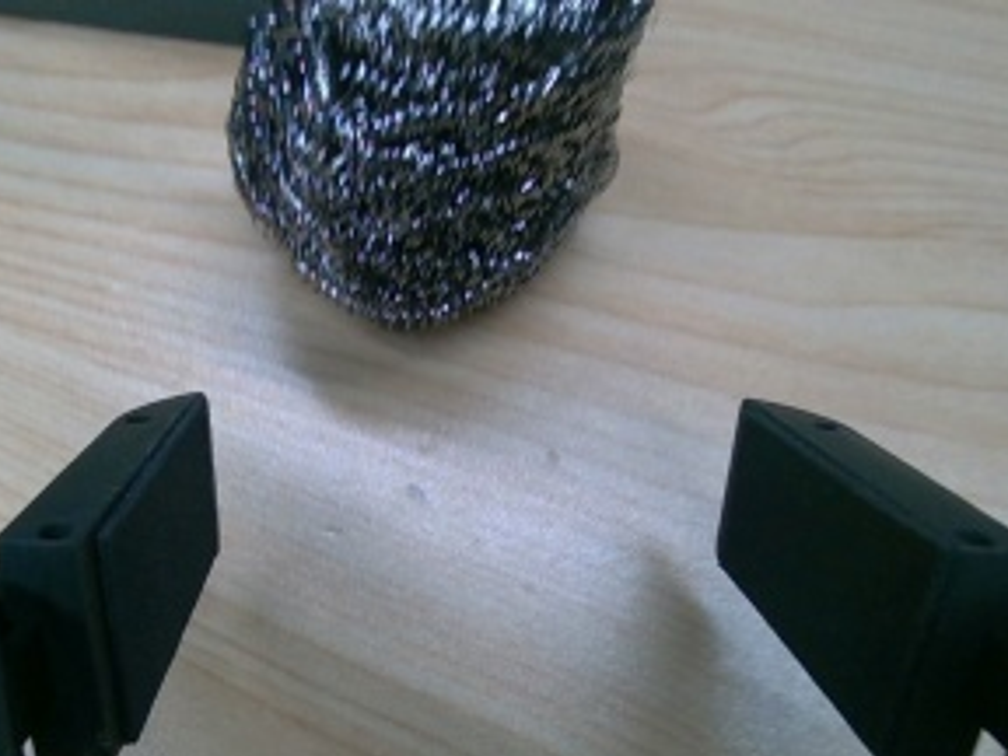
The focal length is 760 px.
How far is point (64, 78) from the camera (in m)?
0.167
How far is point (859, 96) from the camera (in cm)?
16.1
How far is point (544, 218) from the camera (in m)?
0.117
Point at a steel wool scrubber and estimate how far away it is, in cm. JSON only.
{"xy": [425, 113], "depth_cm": 9.8}
